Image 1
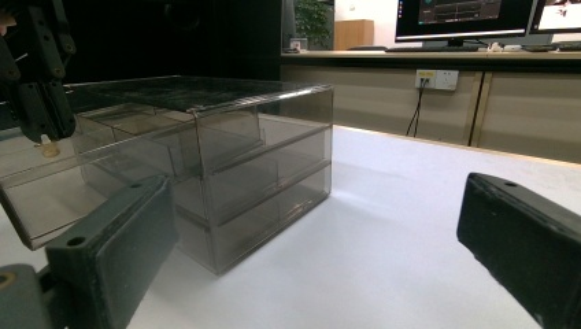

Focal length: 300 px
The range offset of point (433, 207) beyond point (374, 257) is 5.6 cm.
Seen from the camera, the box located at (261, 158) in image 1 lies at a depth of 19.0 cm.
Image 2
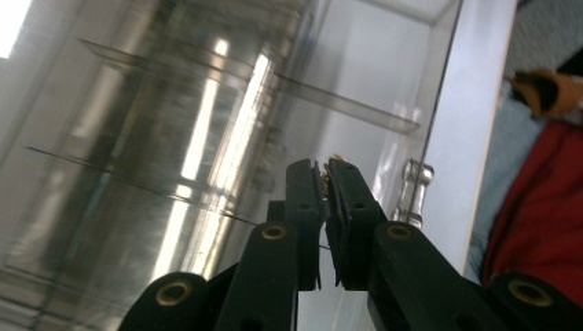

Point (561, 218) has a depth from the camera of 30.4 cm.
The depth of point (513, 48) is 102.9 cm.
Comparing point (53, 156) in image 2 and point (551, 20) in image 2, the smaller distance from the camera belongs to point (53, 156) in image 2.
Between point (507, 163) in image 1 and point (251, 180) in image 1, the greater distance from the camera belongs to point (507, 163) in image 1.
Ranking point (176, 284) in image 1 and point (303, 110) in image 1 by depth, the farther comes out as point (303, 110) in image 1.
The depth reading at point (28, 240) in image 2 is 20.5 cm.
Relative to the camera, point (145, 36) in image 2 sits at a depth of 23.2 cm.
